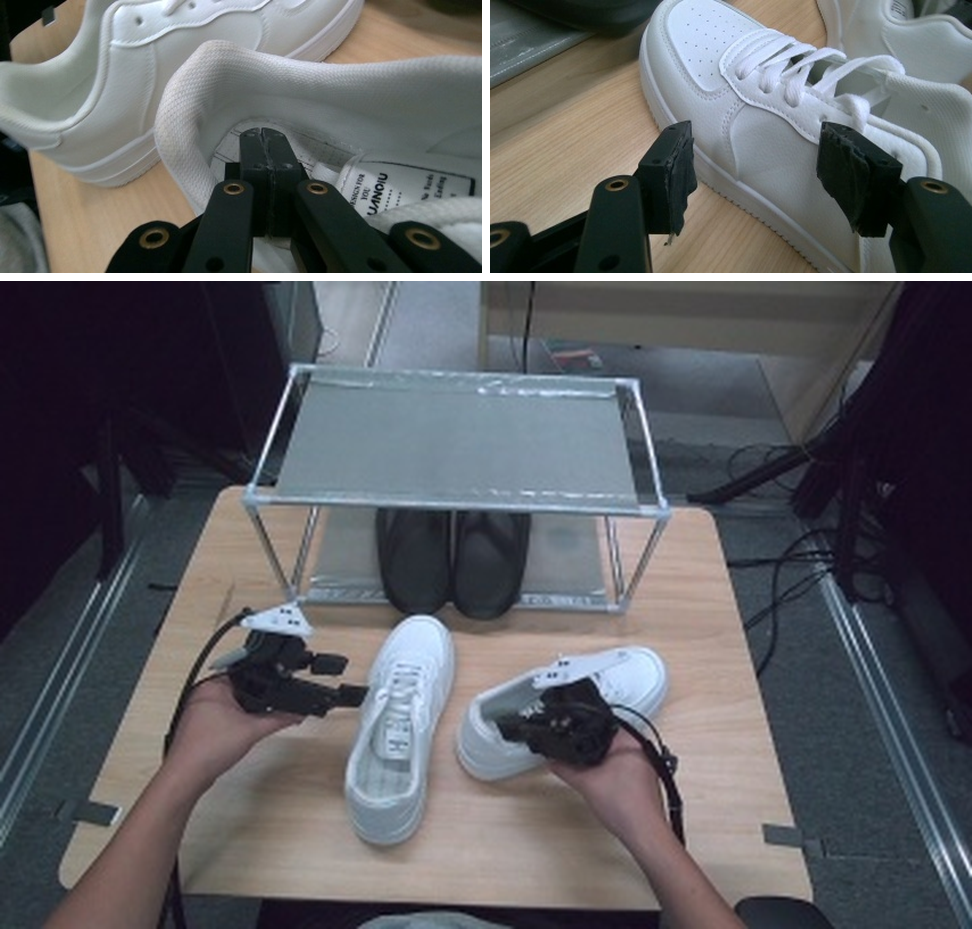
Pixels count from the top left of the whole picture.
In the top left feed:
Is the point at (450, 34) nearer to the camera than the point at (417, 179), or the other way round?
point at (417, 179)
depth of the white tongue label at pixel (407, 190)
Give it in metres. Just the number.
0.104
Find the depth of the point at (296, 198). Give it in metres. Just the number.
0.071
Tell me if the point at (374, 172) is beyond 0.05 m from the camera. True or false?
True
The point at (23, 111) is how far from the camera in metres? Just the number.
0.149
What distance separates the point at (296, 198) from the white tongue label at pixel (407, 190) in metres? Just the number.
0.064
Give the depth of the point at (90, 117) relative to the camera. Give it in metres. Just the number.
0.142
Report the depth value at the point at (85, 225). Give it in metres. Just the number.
0.193
